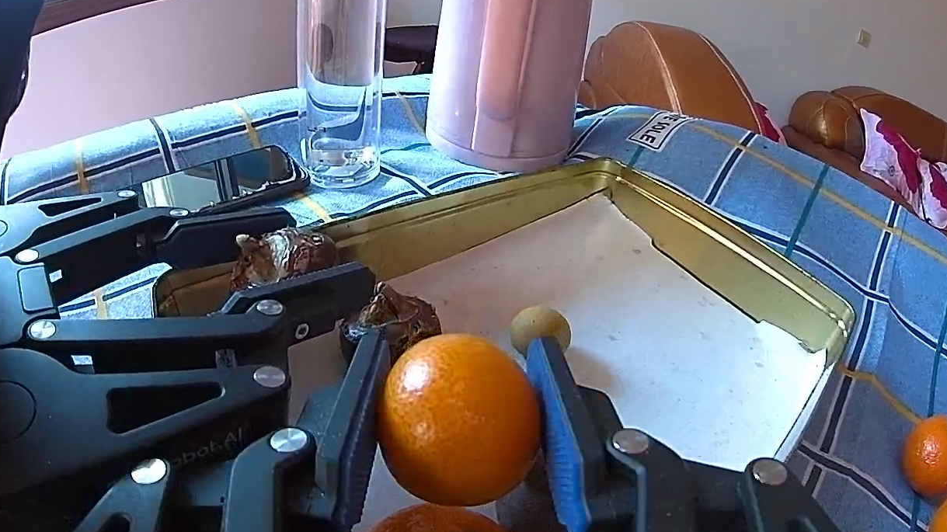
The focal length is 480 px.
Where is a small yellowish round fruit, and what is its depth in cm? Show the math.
Position in the image: (537, 321)
Edges: (509, 332), (569, 325)
Apparent span = sqrt((569 - 509)^2 + (332 - 325)^2) = 60 px
Physical span: about 2.7 cm
Distance from the camera = focal length * physical span / apparent span = 480 * 2.7 / 60 = 21.6 cm
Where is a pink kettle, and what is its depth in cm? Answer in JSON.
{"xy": [516, 8], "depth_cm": 28.3}
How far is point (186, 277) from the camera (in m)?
0.173
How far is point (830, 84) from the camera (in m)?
1.970
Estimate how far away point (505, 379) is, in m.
0.096
